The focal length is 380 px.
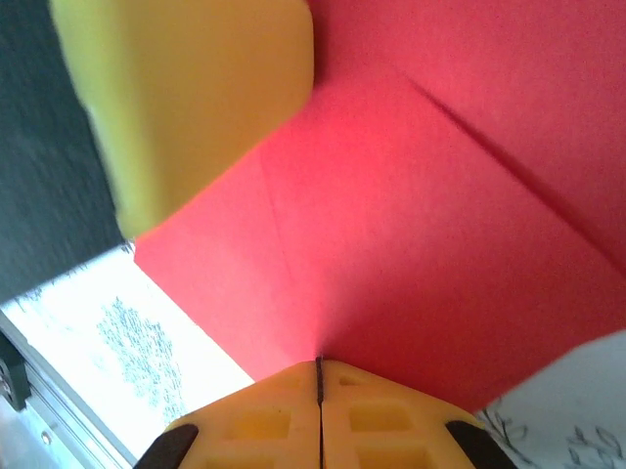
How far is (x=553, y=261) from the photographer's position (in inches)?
2.22

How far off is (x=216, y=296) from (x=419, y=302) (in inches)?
2.29

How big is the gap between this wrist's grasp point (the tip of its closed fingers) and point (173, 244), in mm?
55

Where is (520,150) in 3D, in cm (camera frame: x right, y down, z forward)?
(2.9, -1.2, 5.3)

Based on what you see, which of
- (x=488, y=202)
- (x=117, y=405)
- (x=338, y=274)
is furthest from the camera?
(x=117, y=405)

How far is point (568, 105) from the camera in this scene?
4.8 centimetres

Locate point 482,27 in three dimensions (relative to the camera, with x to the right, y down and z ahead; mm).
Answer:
(22, -28, 50)

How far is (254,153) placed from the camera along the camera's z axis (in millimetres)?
80

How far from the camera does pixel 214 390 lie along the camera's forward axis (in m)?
0.128

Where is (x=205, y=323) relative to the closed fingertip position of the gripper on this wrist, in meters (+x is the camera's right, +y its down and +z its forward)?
(-0.034, -0.009, 0.021)

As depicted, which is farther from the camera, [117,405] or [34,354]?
[34,354]

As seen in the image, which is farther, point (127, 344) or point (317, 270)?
point (127, 344)

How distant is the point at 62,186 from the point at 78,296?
0.491ft

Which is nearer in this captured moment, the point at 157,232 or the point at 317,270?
the point at 317,270

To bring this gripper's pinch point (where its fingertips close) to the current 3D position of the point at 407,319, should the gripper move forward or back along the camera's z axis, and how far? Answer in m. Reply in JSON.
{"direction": "back", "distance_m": 0.019}

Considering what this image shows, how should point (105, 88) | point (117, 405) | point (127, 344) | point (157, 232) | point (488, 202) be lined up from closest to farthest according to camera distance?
point (105, 88) < point (488, 202) < point (157, 232) < point (127, 344) < point (117, 405)

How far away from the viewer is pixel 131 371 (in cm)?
16.2

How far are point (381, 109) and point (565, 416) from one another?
6.0cm

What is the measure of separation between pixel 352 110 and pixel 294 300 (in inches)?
1.79

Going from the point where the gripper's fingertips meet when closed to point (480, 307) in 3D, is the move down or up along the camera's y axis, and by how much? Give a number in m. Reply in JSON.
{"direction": "up", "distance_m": 0.023}

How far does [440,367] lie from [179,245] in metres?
0.074

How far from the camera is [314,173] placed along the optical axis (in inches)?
2.90

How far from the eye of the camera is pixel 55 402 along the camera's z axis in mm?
259

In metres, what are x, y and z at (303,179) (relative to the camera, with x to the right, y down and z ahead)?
(-0.002, -0.011, 0.075)

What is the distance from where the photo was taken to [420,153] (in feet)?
0.201

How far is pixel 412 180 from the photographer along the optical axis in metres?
0.064

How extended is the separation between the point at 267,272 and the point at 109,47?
6.3 cm
